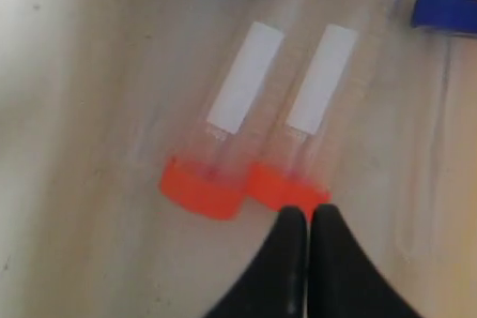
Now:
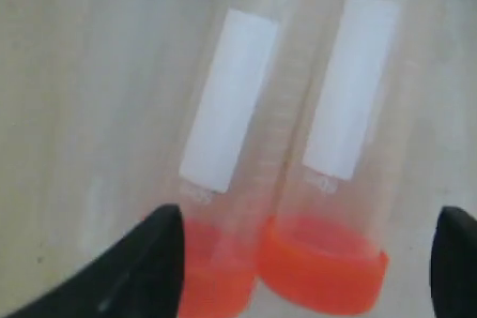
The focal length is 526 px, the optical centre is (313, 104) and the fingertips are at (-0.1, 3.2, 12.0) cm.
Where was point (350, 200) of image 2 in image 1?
[312, 148]
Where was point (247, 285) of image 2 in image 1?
[240, 197]
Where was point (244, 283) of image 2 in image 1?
[238, 196]
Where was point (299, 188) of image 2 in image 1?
[281, 138]
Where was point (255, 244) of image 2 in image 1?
[248, 171]
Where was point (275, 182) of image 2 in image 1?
[267, 133]
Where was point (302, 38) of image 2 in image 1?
[295, 46]
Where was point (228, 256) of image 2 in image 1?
[229, 177]
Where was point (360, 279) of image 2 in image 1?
[312, 201]
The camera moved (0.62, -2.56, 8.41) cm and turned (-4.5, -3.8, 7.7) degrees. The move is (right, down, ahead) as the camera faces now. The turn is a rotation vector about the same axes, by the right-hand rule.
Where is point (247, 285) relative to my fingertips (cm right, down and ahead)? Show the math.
Match in image 1: (240, 197)
Lens distortion: small
With the camera's turn undone = (240, 197) rotated by (4.5, 3.8, -7.7) degrees = (286, 161)
Disparity in y = 161 - 285 = -124 px
Pixels from centre = 161 - 104 = 57 px
Depth = (focal length * move down - pixels from centre * move ahead) / disparity = (526 * (-2.56) - 57 * 8.41) / (-124) = (-1346.56 - 479.37) / (-124) = -1825.93 / (-124) = 14.7 cm
Right of the camera = (x - centre x) * depth / focal length = (247 - 313) * 14.7 / 526 = -1.8 cm
Down from the camera = (y - centre y) * depth / focal length = (285 - 104) * 14.7 / 526 = 5.1 cm
From the fingertips = (right, down, depth) - fingertips = (-1.8, 5.1, 14.7) - (-0.1, 3.2, 12.0) = (-1.7, 1.9, 2.7) cm
Would closing now pinch that exact spot? no
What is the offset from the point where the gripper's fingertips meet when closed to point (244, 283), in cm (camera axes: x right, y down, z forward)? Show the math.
Match in image 1: (238, 196)
Lens distortion: small
With the camera's turn undone = (238, 196) rotated by (4.5, 3.8, -7.7) degrees = (284, 160)
Disparity in y = 160 - 283 = -123 px
Pixels from centre = 160 - 104 = 56 px
Depth = (focal length * move down - pixels from centre * move ahead) / disparity = (526 * (-2.56) - 56 * 8.41) / (-123) = (-1346.56 - 470.96) / (-123) = -1817.52 / (-123) = 14.8 cm
Right of the camera = (x - centre x) * depth / focal length = (244 - 313) * 14.8 / 526 = -1.9 cm
Down from the camera = (y - centre y) * depth / focal length = (283 - 104) * 14.8 / 526 = 5.0 cm
From the fingertips = (right, down, depth) - fingertips = (-1.9, 5.0, 14.8) - (-0.1, 3.2, 12.0) = (-1.8, 1.8, 2.8) cm
Would closing now pinch that exact spot? no
